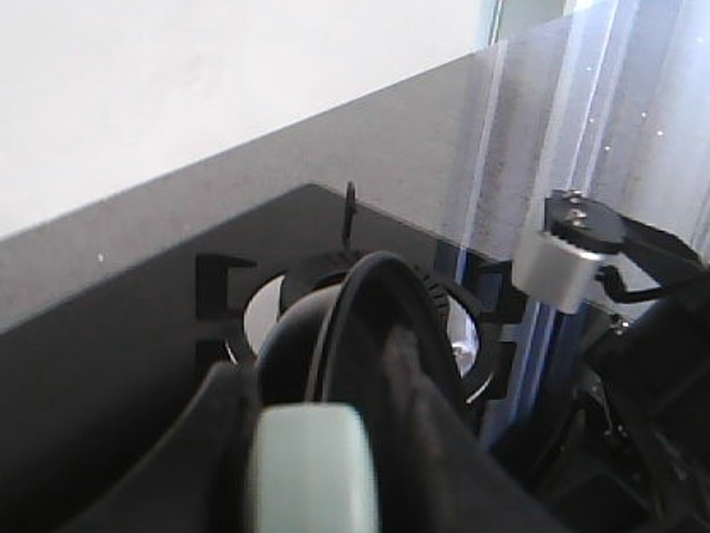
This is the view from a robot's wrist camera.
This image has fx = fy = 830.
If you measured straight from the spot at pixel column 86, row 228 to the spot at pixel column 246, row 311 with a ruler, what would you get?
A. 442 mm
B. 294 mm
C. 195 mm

C

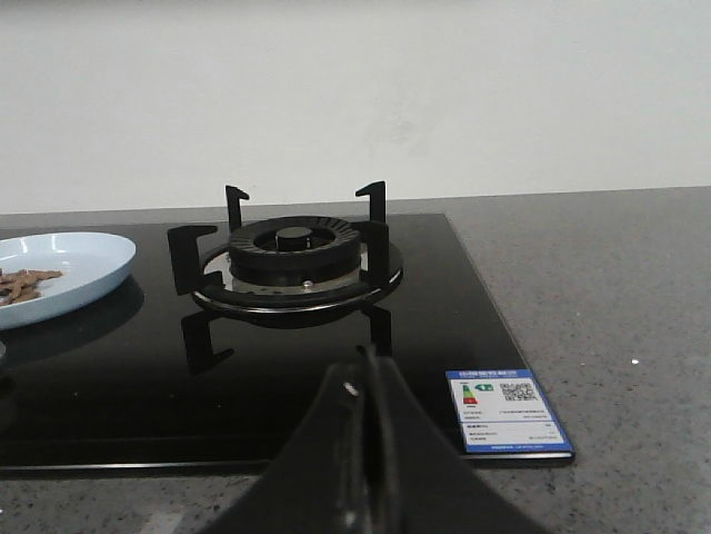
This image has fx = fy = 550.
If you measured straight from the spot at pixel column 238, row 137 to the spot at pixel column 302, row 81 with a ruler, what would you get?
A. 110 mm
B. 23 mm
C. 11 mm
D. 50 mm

A

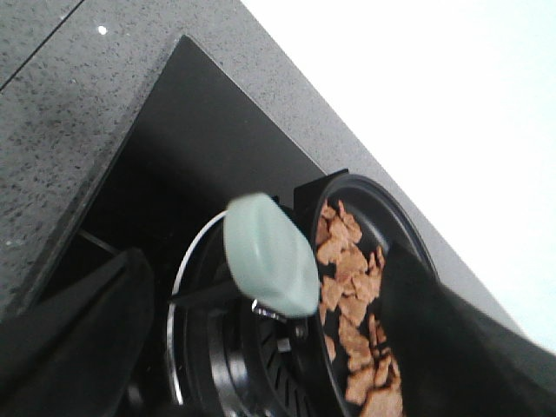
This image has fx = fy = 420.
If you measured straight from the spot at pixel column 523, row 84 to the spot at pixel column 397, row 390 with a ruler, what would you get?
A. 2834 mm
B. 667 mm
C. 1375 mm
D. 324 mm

D

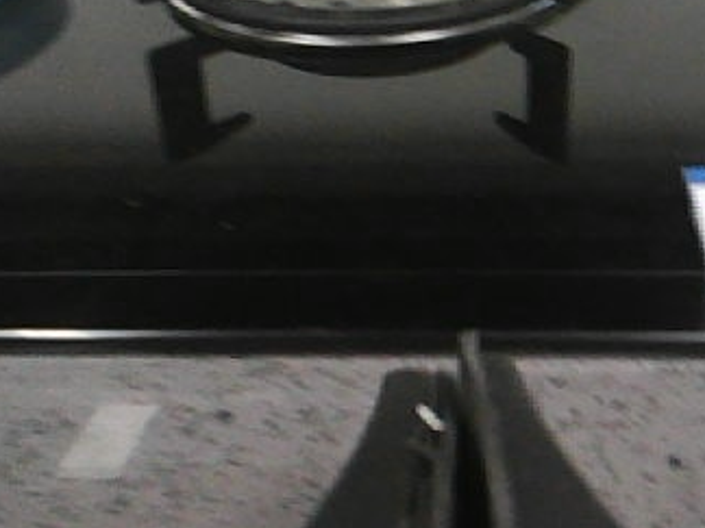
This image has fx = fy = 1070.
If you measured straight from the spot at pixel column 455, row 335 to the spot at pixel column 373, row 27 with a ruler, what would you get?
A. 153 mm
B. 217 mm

A

